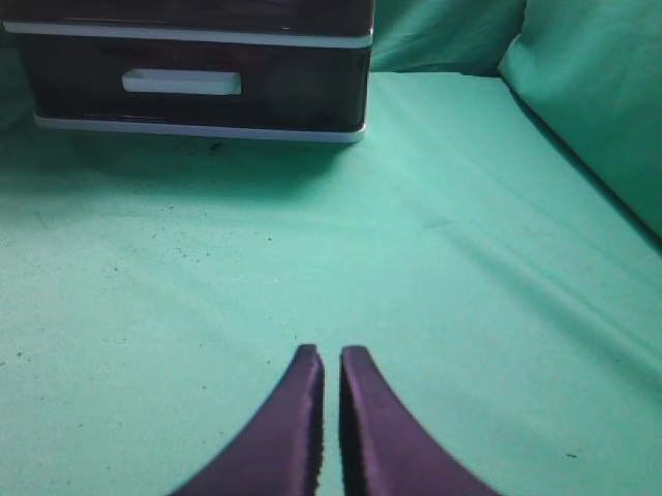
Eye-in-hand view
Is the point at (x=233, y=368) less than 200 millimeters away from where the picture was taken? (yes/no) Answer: no
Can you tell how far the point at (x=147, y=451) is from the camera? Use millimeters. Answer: 242 millimeters
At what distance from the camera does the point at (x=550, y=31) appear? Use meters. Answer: 0.533 meters
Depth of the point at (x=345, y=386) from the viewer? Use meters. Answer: 0.099 meters
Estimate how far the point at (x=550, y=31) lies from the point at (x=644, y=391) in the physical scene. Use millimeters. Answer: 396 millimeters
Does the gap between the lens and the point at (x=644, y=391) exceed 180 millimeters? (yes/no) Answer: yes
